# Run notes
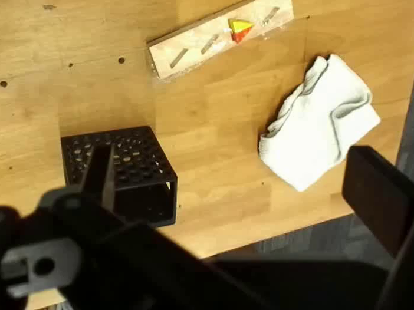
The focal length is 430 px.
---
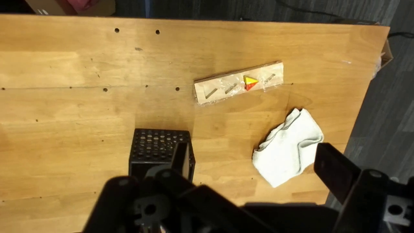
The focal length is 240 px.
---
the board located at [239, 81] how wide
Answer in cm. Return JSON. {"result_cm": 5.4}
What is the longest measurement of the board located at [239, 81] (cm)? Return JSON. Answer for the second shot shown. {"result_cm": 21.7}
